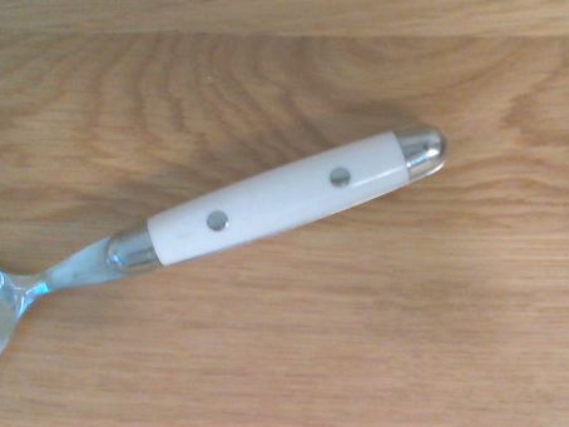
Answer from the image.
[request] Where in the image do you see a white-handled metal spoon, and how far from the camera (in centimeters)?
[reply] (276, 202), 18 cm
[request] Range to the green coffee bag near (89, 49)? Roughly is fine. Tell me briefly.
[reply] I don't see any green coffee bag in this image.
